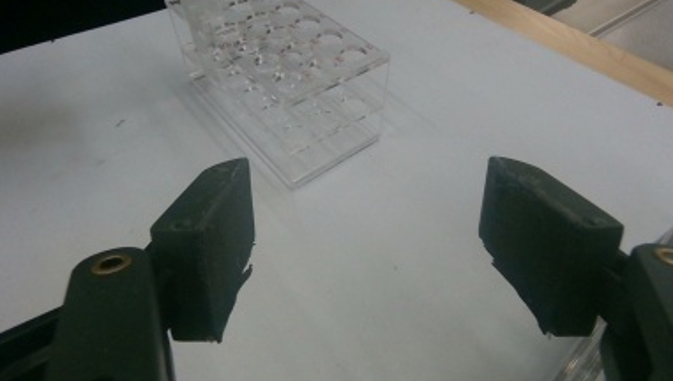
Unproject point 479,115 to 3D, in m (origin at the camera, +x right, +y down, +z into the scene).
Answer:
(0.116, -0.061, 0.308)

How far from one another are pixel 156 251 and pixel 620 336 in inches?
3.29

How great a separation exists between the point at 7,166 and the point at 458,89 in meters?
0.35

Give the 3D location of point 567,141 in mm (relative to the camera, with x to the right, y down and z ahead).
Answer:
(177, -37, 290)

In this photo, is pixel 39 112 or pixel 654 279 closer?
pixel 654 279

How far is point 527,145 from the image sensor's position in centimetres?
28.8

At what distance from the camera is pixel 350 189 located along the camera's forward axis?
25.9 cm

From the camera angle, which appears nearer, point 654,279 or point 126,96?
point 654,279

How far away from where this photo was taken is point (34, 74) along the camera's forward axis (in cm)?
32.9

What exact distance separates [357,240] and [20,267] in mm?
194

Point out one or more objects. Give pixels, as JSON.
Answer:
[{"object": "clear rack", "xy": [285, 60]}]

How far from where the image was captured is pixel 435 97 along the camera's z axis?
0.32 m

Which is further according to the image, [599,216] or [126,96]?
[126,96]

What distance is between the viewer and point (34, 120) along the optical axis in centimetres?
29.4

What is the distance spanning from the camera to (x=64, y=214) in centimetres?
24.2

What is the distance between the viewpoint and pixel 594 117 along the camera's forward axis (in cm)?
30.9

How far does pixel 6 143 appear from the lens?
0.28 metres

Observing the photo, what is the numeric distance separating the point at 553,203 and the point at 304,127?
18.9 cm
